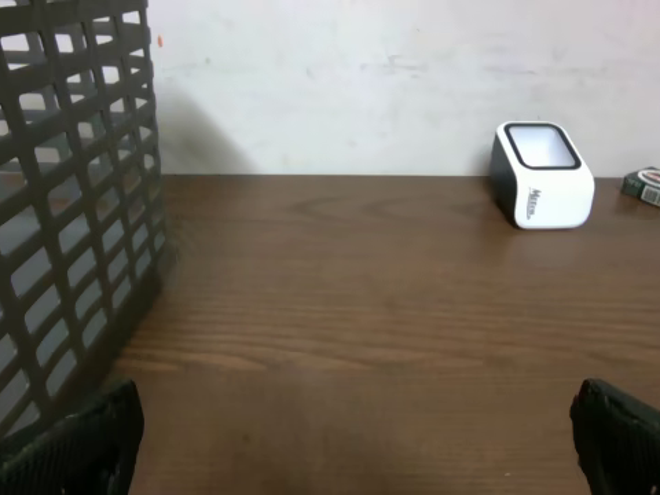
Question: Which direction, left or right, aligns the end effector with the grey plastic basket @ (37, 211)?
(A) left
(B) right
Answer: A

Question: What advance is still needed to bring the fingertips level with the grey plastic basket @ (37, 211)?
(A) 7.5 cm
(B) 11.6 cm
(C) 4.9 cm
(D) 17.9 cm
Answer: B

